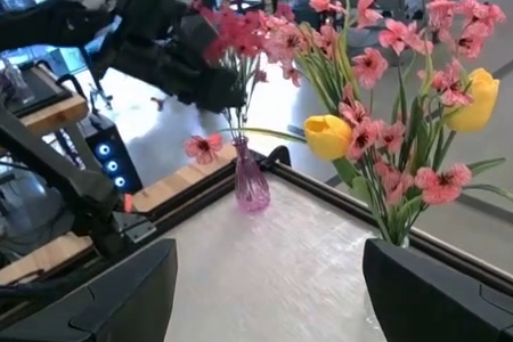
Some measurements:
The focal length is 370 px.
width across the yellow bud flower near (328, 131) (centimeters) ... 3
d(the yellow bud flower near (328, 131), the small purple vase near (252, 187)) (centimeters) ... 48
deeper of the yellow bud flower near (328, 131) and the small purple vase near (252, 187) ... small purple vase
